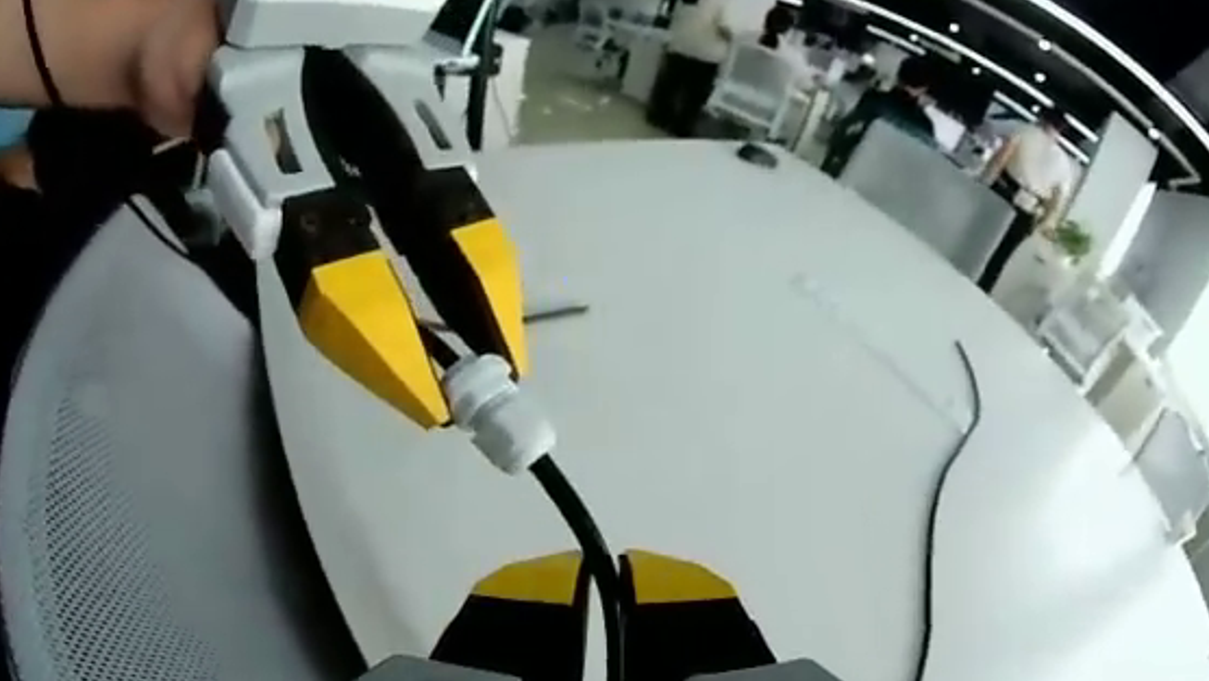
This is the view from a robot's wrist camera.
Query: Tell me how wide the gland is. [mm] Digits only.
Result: 18
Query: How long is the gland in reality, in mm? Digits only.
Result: 32
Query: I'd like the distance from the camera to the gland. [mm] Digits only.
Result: 111
